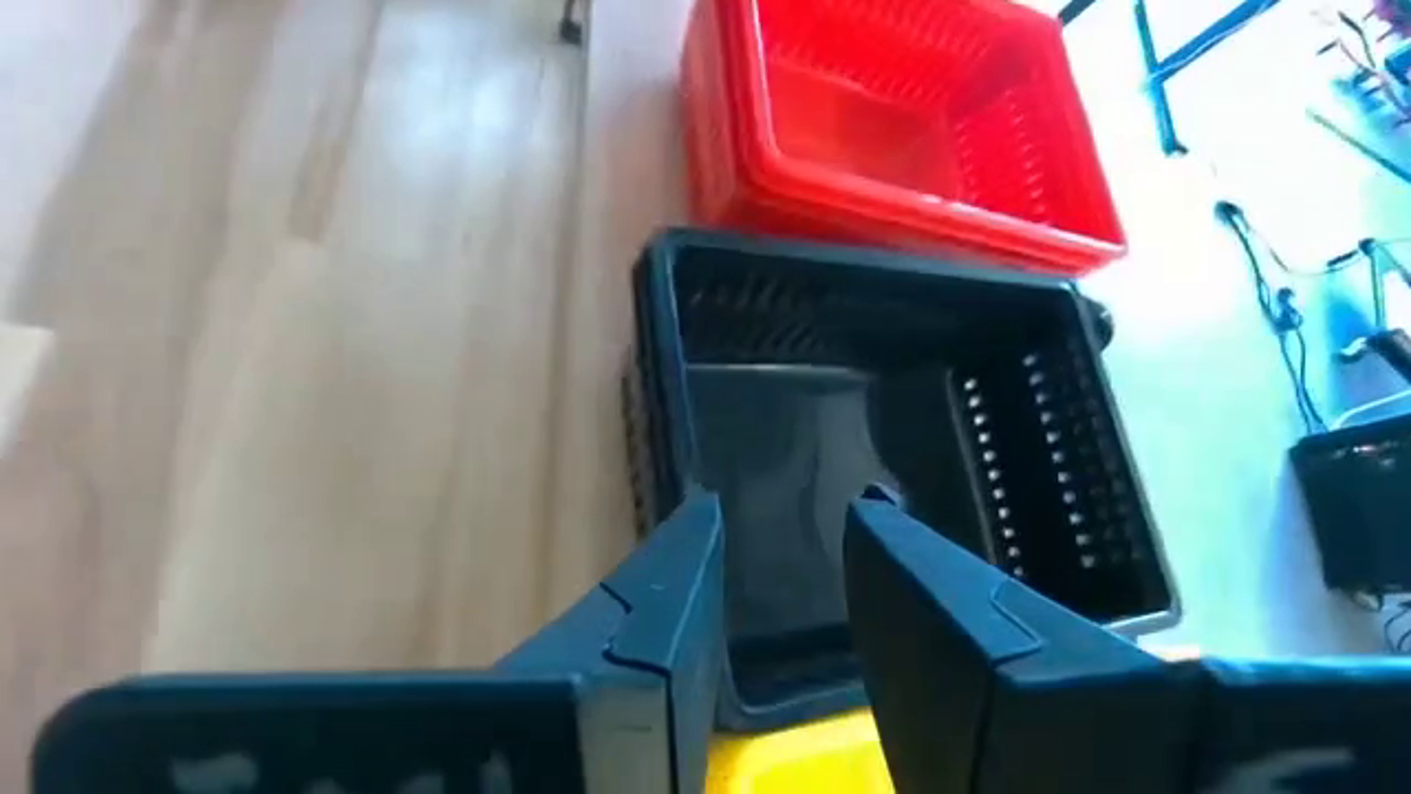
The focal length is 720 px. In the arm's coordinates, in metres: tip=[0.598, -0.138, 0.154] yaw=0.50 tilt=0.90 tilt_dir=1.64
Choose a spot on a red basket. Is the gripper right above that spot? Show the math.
Red basket: pixel (889, 131)
Spot straight below the gripper: (531, 628)
Error right in the picture ~ 0.163 m
Error up in the picture ~ 0.272 m
Picture right, in the arm's axes = (cos(yaw), sin(yaw)) = (cos(0.50), sin(0.50)) = (0.878, 0.479)
Picture up, in the arm's axes = (-sin(yaw), cos(yaw)) = (-0.479, 0.878)
Move = error right * picture right + error up * picture up = 0.163 * (0.878, 0.479) + 0.272 * (-0.479, 0.878) = (0.013, 0.317) m
New position = tip + move = (0.598, -0.138) + (0.013, 0.317) = (0.611, 0.179) m
Length of the move = sqrt(0.013**2 + 0.317**2) = 0.317 m
Lined up (within 0.02 m)? 0.317 >= 0.02, so no
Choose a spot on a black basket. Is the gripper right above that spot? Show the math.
Black basket: pixel (849, 367)
Spot straight below the gripper: (531, 628)
Error right in the picture ~ 0.128 m
Error up in the picture ~ 0.120 m
Picture right, in the arm's axes = (cos(yaw), sin(yaw)) = (cos(0.50), sin(0.50)) = (0.878, 0.479)
Picture up, in the arm's axes = (-sin(yaw), cos(yaw)) = (-0.479, 0.878)
Move = error right * picture right + error up * picture up = 0.128 * (0.878, 0.479) + 0.120 * (-0.479, 0.878) = (0.055, 0.167) m
New position = tip + move = (0.598, -0.138) + (0.055, 0.167) = (0.653, 0.029) m
Length of the move = sqrt(0.055**2 + 0.167**2) = 0.176 m
Lined up (within 0.02 m)? 0.176 >= 0.02, so no
